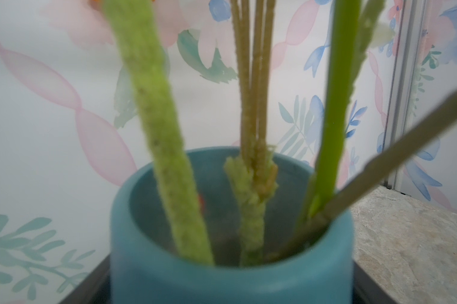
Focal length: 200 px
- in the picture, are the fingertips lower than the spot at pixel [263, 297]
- No
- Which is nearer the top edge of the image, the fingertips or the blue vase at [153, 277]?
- The fingertips
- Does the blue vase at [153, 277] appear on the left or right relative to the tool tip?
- Left
